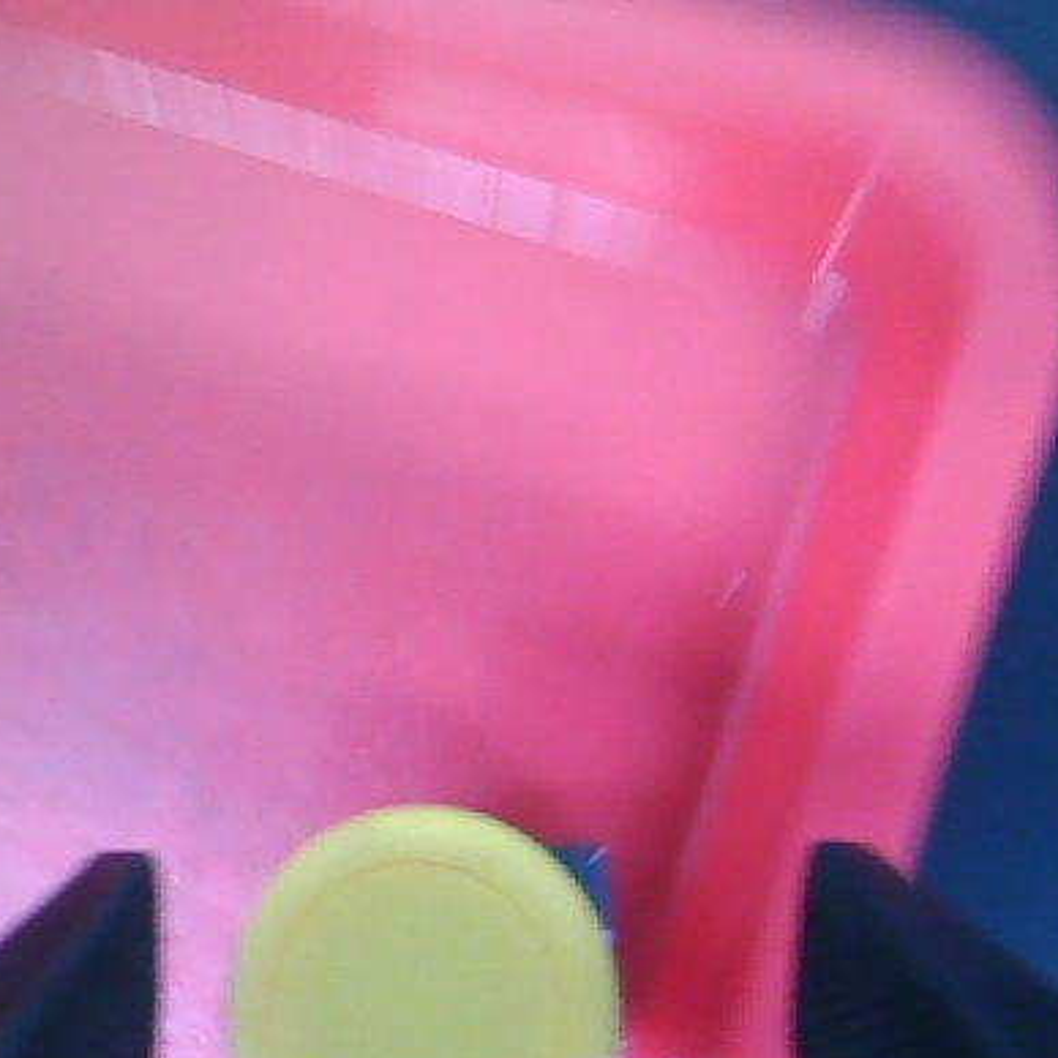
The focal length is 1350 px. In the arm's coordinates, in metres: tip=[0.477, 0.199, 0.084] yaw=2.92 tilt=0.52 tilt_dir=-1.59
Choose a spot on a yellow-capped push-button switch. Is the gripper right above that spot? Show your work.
Yellow-capped push-button switch: pixel (429, 988)
Where the gripper would land: (493, 928)
Offset right in the image ≈ -0.007 m
Offset up in the image ≈ -0.007 m
Image right, in the arm's axes = (cos(yaw), sin(yaw)) = (cos(2.92), sin(2.92)) = (-0.976, 0.220)
Image up, in the arm's axes = (-sin(yaw), cos(yaw)) = (-0.220, -0.976)
Move = offset right × image right + offset up × image up = -0.007 × (-0.976, 0.220) + (-0.007) × (-0.220, -0.976) = (0.008, 0.005) m
Target = tip + move = (0.477, 0.199) + (0.008, 0.005) = (0.485, 0.204) m
Length of the move = √(0.008² + 0.005²) = 0.009 m
Lined up (within 0.02 m)? 0.009 < 0.02, so yes
